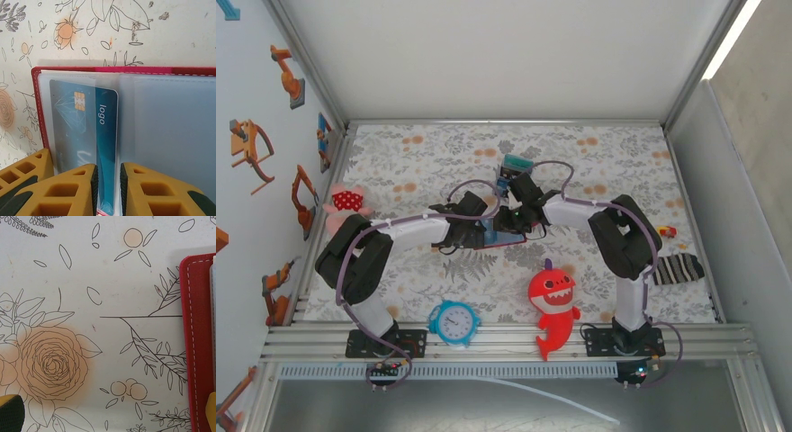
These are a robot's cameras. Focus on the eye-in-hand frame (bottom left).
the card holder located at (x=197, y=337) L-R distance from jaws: right by 39 millimetres
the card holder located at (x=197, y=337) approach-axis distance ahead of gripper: 12 millimetres
